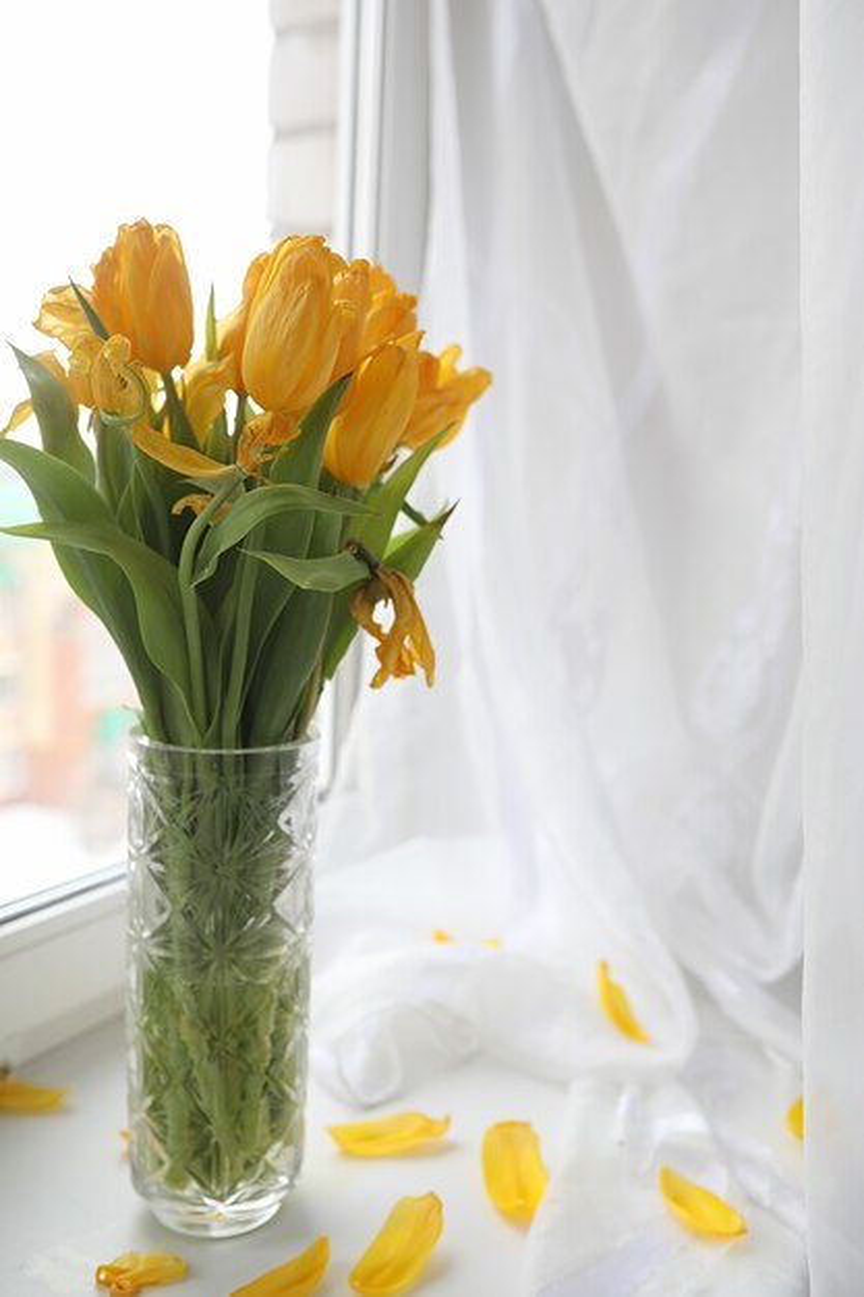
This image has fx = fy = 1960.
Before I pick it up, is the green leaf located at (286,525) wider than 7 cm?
Nope.
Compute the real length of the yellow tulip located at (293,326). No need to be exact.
Roughly 8 cm.
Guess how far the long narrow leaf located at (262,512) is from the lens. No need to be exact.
Roughly 92 cm.
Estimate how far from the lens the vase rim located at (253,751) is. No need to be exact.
Roughly 100 cm.
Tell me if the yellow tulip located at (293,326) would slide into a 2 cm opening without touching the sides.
Nope.
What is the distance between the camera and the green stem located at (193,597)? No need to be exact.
Roughly 97 cm.
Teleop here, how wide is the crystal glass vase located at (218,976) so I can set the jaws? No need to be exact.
Roughly 9 cm.
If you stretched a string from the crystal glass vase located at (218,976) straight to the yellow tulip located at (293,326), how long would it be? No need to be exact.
Roughly 33 cm.
